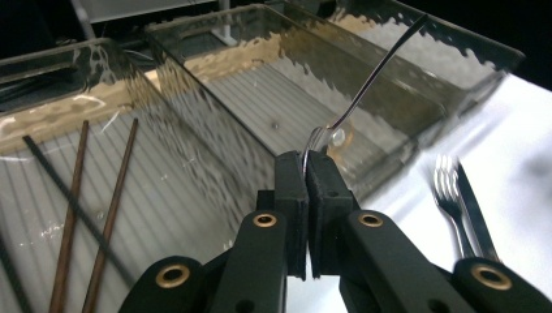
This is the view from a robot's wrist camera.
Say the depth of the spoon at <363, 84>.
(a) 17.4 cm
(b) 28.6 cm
b
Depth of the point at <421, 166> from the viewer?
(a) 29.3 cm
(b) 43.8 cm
a
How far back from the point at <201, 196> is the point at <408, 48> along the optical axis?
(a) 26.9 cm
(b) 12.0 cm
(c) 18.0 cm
c
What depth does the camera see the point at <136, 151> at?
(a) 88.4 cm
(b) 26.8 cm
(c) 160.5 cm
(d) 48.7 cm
b
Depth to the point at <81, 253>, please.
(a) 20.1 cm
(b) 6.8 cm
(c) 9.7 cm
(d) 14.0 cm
a
